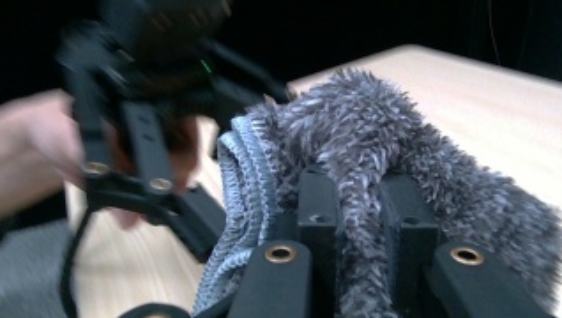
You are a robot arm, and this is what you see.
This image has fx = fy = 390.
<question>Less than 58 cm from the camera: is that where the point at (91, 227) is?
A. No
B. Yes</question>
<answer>B. Yes</answer>
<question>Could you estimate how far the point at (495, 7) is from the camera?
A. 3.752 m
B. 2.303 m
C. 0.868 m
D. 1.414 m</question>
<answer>D. 1.414 m</answer>
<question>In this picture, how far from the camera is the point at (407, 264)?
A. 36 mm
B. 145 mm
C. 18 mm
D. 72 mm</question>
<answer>D. 72 mm</answer>
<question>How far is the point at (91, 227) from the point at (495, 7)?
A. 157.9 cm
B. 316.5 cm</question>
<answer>A. 157.9 cm</answer>
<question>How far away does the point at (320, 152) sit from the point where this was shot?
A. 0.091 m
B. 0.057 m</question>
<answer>A. 0.091 m</answer>
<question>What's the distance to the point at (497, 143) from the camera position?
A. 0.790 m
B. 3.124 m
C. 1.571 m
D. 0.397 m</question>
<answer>D. 0.397 m</answer>
